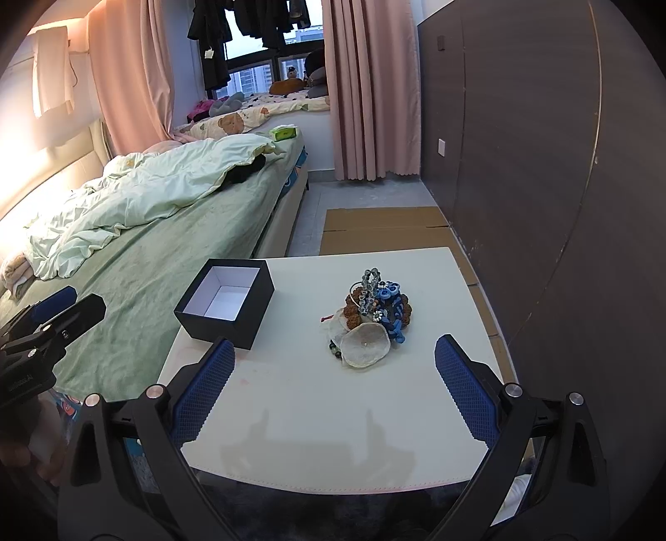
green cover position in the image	(137,258)
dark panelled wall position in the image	(541,166)
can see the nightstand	nope
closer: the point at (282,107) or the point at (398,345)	the point at (398,345)
